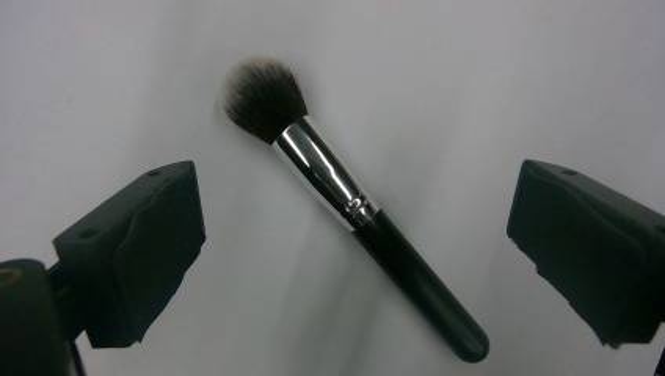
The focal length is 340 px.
the brush near x=353, y=207 depth (from camera) (metres) = 0.143
the spot at x=295, y=195 range from camera (metres) = 0.159
depth to the spot at x=334, y=235 (metres) = 0.159
the spot at x=115, y=116 observed depth (metres) = 0.160
estimated 3D distance, the spot at x=295, y=195 to the brush near x=353, y=207 (metres) = 0.031
3D dist the spot at x=334, y=235 to the spot at x=251, y=328 (metres) = 0.059
real distance the spot at x=115, y=116 to the spot at x=380, y=54 (metres) = 0.128
